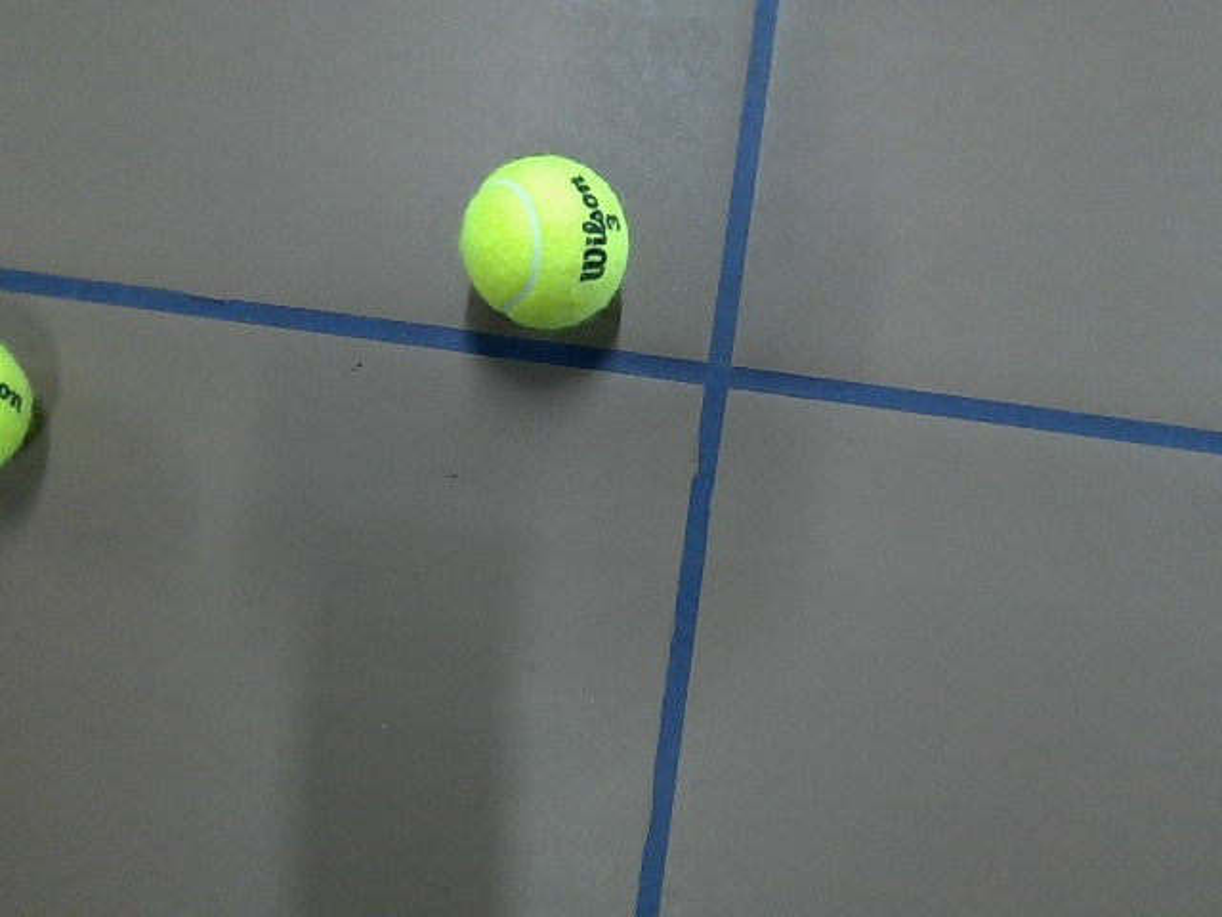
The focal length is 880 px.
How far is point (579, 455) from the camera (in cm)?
38.9
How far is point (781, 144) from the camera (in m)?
0.397
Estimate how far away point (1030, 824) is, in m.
0.380
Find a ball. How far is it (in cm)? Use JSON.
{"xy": [545, 224], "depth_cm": 32.8}
